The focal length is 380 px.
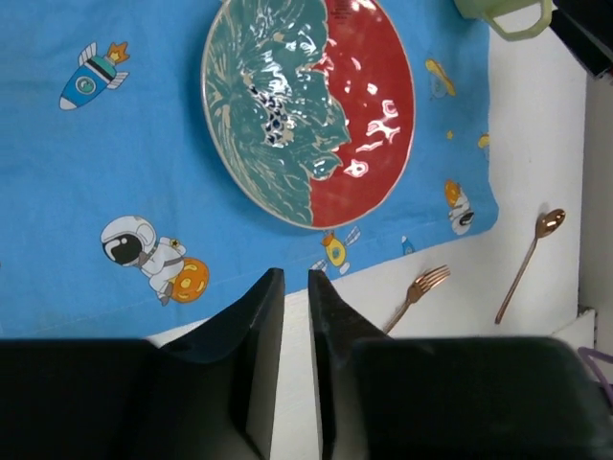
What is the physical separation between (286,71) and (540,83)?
437 mm

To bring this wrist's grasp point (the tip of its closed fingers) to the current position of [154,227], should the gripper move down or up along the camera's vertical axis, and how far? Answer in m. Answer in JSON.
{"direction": "up", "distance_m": 0.022}

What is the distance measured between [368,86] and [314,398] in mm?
309

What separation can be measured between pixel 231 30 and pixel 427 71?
9.03 inches

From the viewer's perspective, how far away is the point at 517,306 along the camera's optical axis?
1.891ft

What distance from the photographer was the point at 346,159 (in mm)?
351

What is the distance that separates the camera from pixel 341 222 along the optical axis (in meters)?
0.338

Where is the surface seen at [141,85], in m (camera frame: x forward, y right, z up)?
(0.257, -0.116, 0.103)

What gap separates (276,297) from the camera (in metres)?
0.120

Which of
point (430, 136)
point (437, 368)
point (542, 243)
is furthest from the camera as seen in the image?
point (542, 243)

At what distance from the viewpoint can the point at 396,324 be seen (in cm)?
42.7

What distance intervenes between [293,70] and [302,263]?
16.7 cm

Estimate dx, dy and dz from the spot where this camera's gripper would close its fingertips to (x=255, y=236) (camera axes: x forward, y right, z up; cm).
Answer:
(16.9, -4.0, 1.6)

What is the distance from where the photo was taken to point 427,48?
15.82 inches

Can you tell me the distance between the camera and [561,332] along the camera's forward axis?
66.3 cm

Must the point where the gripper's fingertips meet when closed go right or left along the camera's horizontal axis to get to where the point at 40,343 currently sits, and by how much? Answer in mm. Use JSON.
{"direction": "left", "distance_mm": 19}

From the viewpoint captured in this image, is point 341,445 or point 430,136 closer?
point 341,445

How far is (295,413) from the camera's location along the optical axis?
0.365 metres

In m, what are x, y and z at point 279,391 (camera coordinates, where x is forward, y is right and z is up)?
(0.352, -0.028, -0.147)

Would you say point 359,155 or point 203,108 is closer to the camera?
point 203,108

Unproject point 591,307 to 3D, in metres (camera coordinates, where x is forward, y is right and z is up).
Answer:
(0.729, 0.555, -0.141)

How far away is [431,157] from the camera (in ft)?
1.385

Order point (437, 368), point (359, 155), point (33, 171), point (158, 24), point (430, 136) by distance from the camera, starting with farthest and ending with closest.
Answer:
point (430, 136), point (359, 155), point (158, 24), point (33, 171), point (437, 368)

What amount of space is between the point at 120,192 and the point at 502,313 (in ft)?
1.750

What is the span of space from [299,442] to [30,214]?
1.010 feet

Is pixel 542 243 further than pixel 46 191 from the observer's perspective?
Yes

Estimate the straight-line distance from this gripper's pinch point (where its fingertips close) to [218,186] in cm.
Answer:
16.8
